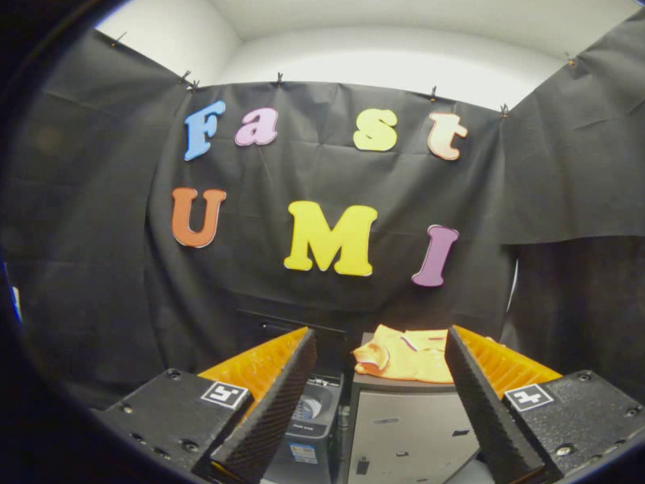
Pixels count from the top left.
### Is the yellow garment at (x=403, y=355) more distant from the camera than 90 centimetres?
No.

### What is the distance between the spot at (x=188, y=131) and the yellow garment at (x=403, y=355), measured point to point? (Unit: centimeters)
Roughly 158 centimetres.

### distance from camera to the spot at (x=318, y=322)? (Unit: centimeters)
Roughly 108 centimetres.

